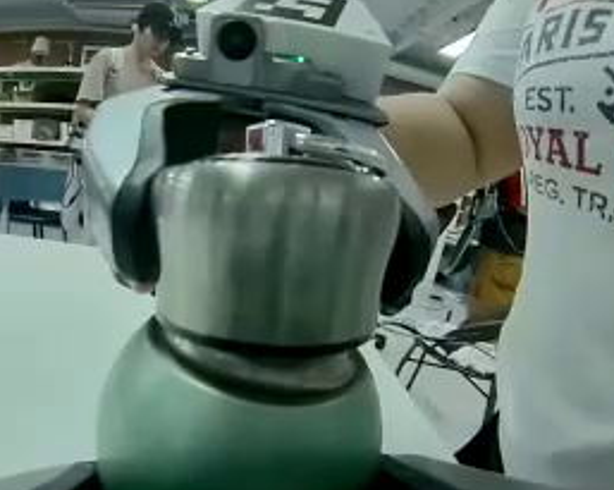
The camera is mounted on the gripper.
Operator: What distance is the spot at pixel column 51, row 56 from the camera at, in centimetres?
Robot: 341.5 centimetres, roughly.
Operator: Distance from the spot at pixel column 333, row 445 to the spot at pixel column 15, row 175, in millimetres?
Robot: Approximately 2809 millimetres.
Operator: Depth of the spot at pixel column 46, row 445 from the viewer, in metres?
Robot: 0.134 metres.
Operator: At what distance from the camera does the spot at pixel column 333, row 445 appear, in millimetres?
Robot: Looks like 77 millimetres.
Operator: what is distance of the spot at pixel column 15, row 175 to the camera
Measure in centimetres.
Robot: I'd estimate 198.5 centimetres.
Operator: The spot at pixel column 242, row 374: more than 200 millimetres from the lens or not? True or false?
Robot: false
